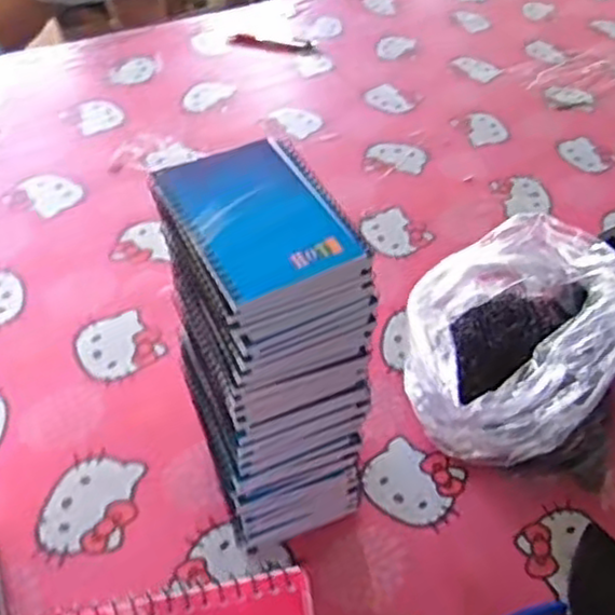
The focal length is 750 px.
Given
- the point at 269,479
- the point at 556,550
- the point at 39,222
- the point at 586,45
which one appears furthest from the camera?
the point at 586,45

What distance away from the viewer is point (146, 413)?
0.713m

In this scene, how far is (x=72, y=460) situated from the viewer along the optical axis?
0.688m

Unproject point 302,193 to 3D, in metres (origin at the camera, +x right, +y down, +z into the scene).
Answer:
(-0.003, -0.073, 0.476)

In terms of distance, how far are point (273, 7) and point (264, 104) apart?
0.329 meters

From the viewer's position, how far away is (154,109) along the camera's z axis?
1032mm

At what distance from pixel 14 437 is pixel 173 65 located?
62.8 cm

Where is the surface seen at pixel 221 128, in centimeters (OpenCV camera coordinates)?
(-11.4, -24.1, 101.4)

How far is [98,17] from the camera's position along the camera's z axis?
210.4 cm

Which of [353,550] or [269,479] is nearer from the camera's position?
[269,479]

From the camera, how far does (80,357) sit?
2.497 ft

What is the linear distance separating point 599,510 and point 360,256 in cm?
34.7

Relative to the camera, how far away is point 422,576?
0.611 m

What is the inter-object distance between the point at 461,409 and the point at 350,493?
0.401 feet

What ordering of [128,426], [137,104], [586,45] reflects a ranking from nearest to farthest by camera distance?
[128,426], [137,104], [586,45]

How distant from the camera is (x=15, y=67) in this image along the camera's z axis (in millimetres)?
1117

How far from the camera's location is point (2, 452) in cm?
69.4

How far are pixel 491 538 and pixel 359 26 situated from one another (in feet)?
2.863

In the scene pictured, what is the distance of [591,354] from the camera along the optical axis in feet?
1.869

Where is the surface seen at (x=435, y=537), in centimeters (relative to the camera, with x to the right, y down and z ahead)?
(10.6, 18.5, 62.7)

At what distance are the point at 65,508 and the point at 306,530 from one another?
19.2 cm

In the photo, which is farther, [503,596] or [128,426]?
[128,426]

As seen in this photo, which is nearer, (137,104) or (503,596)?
(503,596)
